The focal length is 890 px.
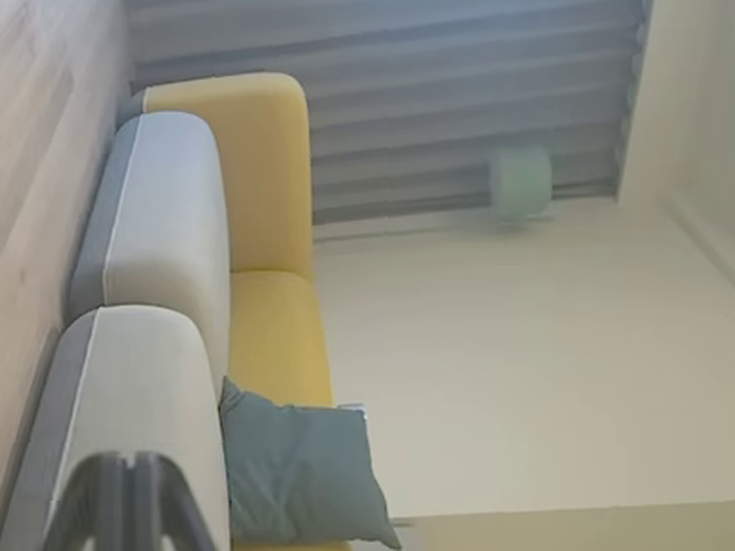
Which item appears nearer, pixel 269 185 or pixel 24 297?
pixel 24 297

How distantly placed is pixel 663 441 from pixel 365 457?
43.77 inches

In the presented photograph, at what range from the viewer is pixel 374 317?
344.9 centimetres

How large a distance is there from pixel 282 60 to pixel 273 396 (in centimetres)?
171.7

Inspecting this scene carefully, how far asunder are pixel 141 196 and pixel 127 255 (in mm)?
333

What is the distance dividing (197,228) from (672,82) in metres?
2.525

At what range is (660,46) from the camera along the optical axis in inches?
155.18

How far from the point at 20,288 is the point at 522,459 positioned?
5.656 feet

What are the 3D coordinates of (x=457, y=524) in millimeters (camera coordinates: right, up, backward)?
(253, -722, -2633)

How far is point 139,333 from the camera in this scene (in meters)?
1.778

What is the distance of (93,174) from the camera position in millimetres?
2426

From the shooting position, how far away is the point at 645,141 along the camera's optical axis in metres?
4.147

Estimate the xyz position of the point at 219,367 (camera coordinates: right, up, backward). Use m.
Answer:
(-0.364, -0.225, -2.170)

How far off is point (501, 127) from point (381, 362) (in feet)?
4.319

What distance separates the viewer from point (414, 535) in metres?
2.502

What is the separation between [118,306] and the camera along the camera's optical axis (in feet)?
6.135

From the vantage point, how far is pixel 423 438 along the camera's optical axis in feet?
9.426

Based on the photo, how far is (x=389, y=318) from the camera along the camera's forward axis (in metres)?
3.450

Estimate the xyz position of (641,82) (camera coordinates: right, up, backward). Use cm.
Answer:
(105.9, 76.2, -400.5)

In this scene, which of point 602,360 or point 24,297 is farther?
point 602,360
